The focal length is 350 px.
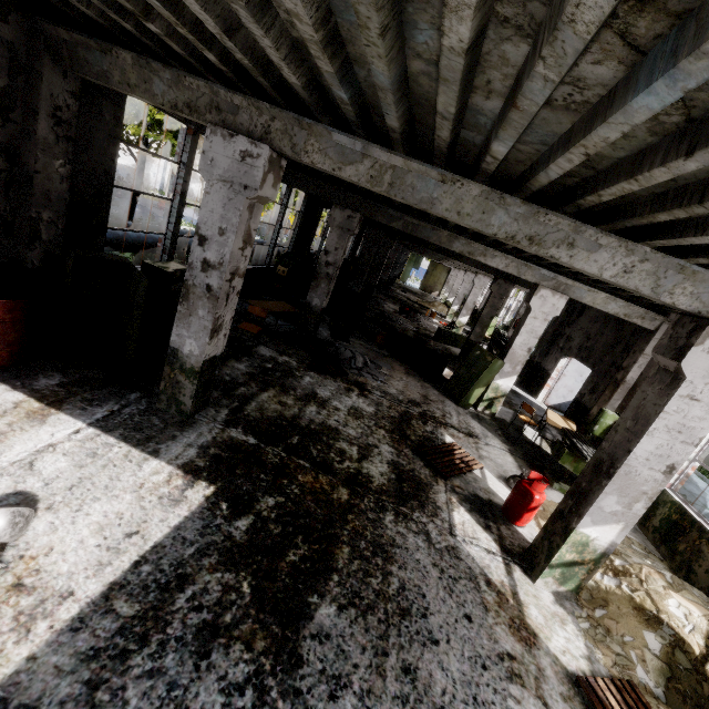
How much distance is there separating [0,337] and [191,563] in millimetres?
4083

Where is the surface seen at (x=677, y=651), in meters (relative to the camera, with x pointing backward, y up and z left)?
(-4.27, -3.58, -3.89)

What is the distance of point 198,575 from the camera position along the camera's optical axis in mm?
3363

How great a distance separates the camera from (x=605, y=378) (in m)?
10.8

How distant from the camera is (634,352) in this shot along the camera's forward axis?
31.7 feet

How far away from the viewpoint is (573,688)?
12.2 feet

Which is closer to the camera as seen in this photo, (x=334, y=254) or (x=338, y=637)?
(x=338, y=637)

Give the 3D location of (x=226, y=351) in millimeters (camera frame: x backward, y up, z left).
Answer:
(-8008, 63, 2890)

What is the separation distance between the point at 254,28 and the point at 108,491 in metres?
4.52

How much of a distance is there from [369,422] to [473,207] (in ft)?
15.6

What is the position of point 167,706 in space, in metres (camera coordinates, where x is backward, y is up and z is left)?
(-2.48, -2.46, 1.31)

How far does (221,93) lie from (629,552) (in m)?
9.41

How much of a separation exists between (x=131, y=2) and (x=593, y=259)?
5.16 meters

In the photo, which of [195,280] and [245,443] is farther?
[245,443]

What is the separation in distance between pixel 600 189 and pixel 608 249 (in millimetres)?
889

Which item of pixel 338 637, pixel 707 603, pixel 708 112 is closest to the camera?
pixel 708 112

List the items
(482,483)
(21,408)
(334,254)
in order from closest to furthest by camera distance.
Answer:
1. (21,408)
2. (482,483)
3. (334,254)

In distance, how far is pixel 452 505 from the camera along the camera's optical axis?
5.85 meters

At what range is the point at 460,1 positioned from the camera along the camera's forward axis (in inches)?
63.8

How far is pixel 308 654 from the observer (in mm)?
3100

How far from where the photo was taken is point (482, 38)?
6.65ft

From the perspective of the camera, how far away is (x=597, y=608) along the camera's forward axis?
4840 mm

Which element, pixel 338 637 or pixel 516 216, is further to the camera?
pixel 516 216
